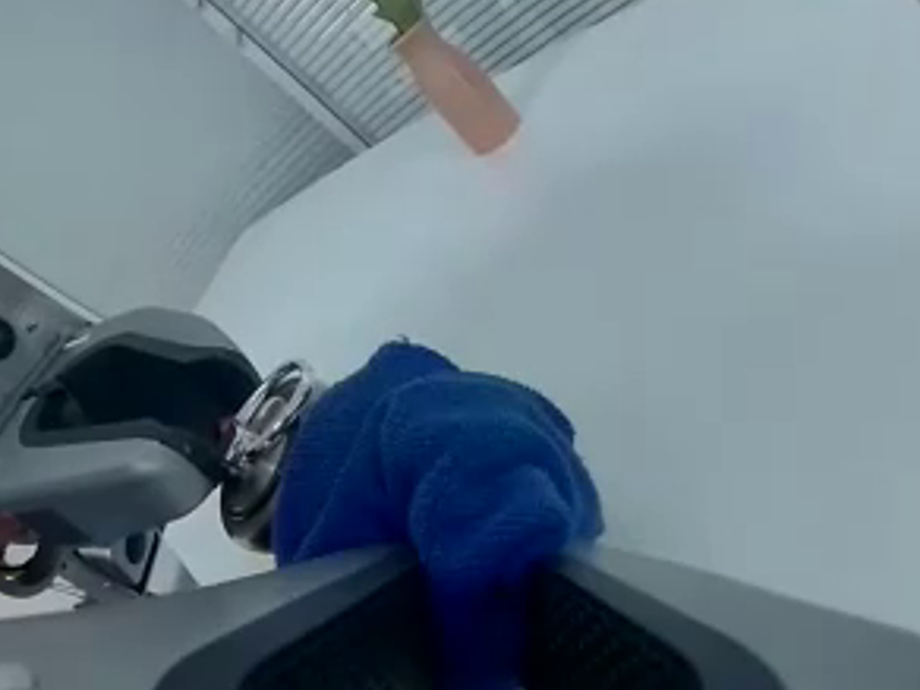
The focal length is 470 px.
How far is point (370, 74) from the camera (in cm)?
81.0
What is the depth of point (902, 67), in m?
0.19
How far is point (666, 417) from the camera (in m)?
0.20
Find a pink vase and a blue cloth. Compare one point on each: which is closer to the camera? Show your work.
Pink vase: pixel (448, 77), depth ≈ 37.0 cm
Blue cloth: pixel (436, 458), depth ≈ 9.8 cm
Depths: 9.8 < 37.0
Answer: blue cloth
